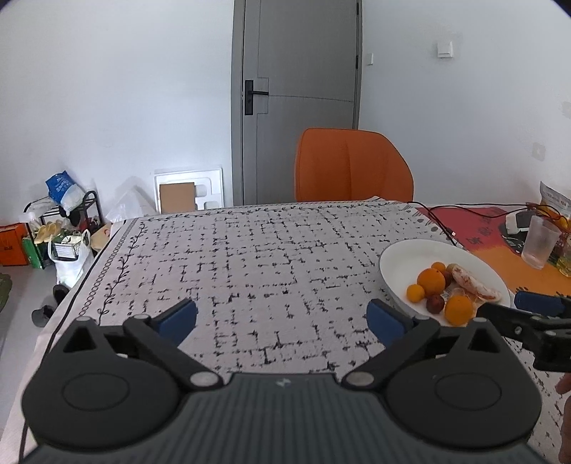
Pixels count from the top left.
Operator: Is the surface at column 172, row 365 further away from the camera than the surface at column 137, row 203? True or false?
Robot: false
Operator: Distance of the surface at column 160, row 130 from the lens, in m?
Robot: I'd estimate 1.47 meters.
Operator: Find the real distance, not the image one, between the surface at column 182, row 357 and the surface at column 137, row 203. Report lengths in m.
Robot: Estimated: 1.66 meters.
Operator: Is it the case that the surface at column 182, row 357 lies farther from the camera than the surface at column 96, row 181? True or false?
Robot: false
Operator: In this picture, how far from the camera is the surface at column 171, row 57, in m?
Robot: 1.26 meters.
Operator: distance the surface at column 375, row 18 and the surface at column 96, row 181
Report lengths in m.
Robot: ~2.18 meters
